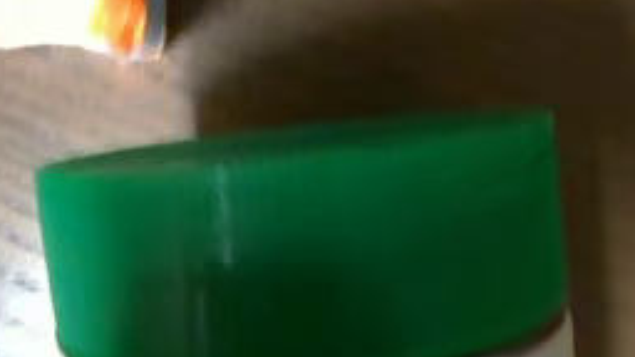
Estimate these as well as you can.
[INFO] the surface at column 412, row 276 camera range: 3.0 inches.
[INFO] more distant: the surface at column 472, row 326 or the surface at column 581, row 296: The surface at column 581, row 296.
[INFO] nearer item, the surface at column 288, row 321 vs the surface at column 3, row 288: The surface at column 288, row 321.
